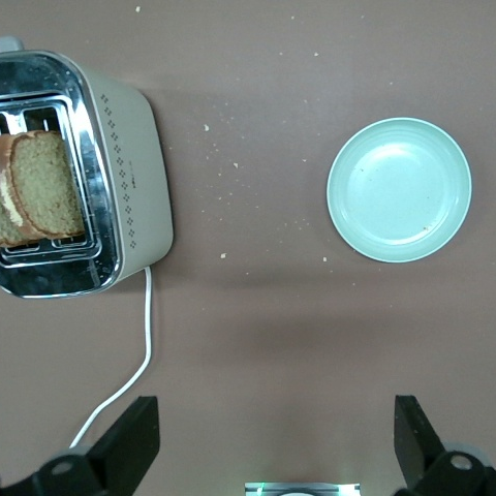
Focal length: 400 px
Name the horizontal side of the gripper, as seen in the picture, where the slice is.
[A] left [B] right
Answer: A
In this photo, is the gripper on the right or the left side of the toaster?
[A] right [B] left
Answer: A
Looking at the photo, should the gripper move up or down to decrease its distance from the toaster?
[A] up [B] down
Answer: A
